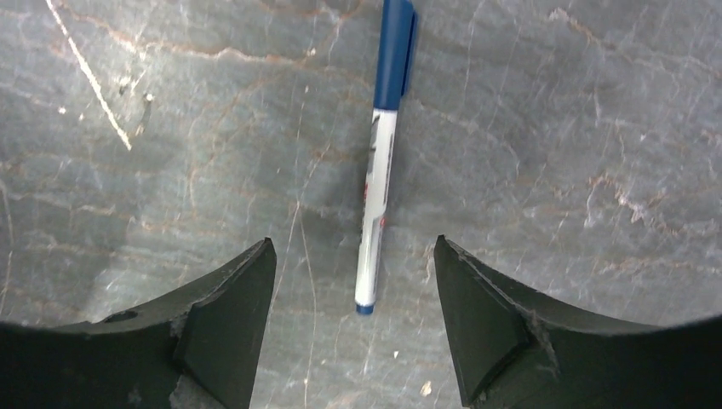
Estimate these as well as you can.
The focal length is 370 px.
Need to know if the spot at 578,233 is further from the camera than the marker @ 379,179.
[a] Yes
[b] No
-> a
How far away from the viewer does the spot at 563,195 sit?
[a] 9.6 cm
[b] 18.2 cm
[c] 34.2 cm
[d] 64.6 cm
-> b
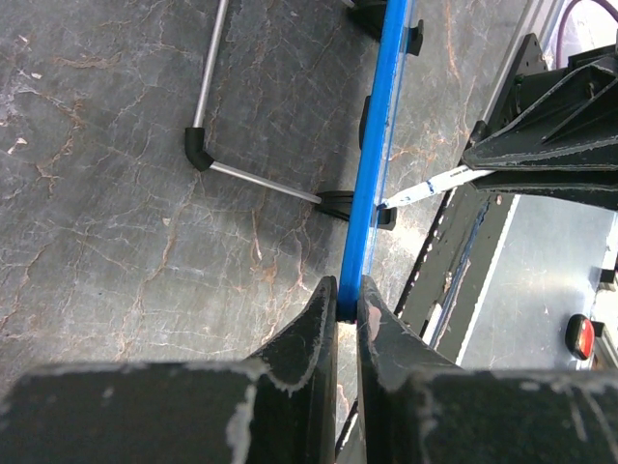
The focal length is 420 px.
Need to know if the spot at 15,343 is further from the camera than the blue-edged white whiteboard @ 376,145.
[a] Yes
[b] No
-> a
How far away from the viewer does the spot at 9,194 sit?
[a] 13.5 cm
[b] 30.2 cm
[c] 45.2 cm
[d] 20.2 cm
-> d
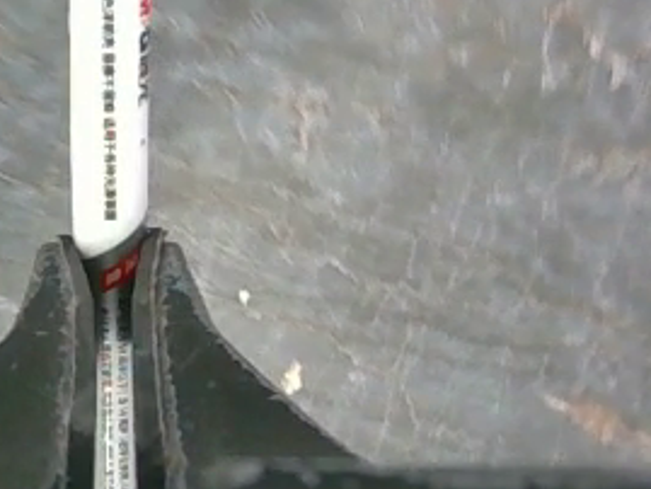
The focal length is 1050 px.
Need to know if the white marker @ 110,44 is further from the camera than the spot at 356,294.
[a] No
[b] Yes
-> a
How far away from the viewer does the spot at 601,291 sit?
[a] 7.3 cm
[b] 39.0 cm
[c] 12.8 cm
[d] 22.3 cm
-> b
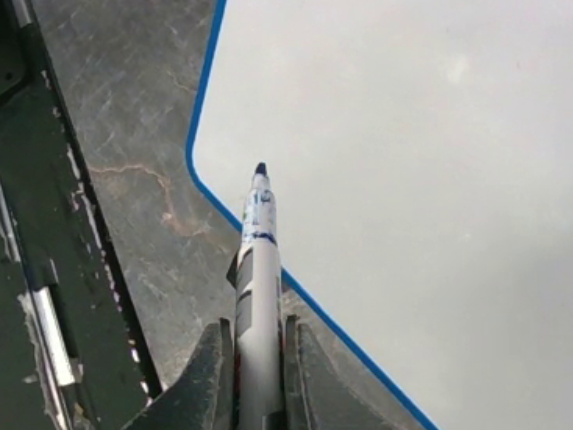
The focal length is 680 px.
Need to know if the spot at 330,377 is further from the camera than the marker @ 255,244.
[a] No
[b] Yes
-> a
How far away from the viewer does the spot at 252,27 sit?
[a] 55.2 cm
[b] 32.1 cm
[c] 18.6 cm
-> b
